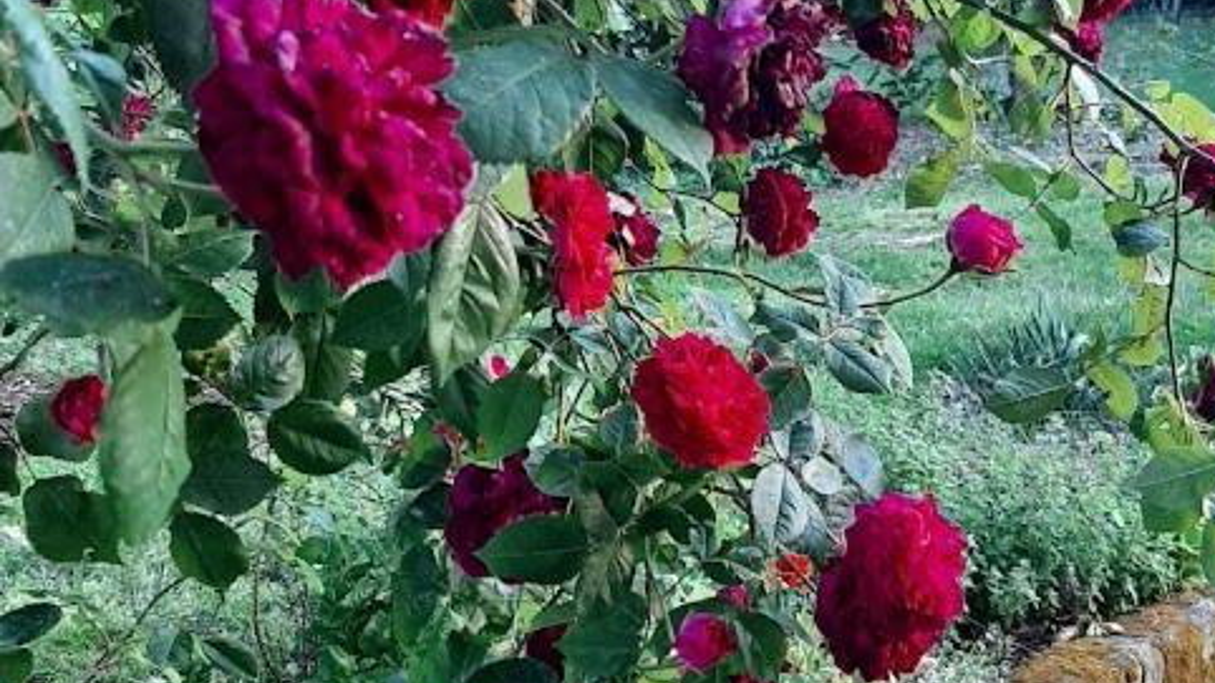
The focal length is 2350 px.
Distance of the green leaf seen at (144, 437) from the lens? Reply in plain English.
Roughly 0.74 m from the viewpoint.
Has the point at (782, 490) got more than 0.9 m of space between it and the camera?
yes
Using depth, how far is the point at (732, 548) from the green leaf seen at (144, 437)? Reply in plain English.
About 0.55 m.
Which is at less depth: the point at (454, 296) or the point at (732, 548)? Reply in plain English.
Closer: the point at (454, 296)
